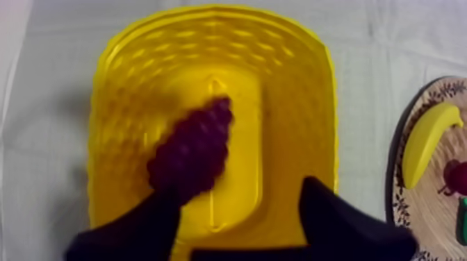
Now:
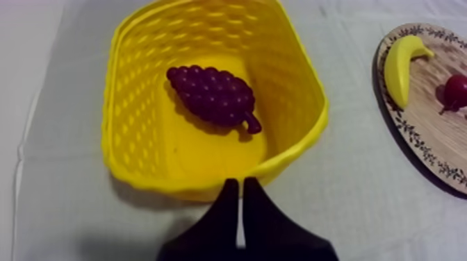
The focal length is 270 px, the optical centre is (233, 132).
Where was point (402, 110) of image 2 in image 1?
[406, 188]
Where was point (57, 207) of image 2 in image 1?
[42, 208]
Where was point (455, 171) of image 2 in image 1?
[423, 253]
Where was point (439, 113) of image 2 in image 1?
[438, 191]
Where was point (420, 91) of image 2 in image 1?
[432, 164]
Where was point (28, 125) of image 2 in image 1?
[5, 101]
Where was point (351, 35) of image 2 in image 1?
[391, 73]
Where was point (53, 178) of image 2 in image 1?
[37, 175]
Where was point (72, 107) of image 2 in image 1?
[54, 93]
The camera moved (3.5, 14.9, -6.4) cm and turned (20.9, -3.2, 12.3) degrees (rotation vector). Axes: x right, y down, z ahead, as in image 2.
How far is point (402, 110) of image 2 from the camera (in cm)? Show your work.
In image 1: (406, 188)
Lens distortion: too large to triangulate
Estimated depth ~ 31.2 cm
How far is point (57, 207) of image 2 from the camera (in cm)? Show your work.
In image 1: (42, 208)
Lens distortion: too large to triangulate
Estimated depth ~ 30.0 cm
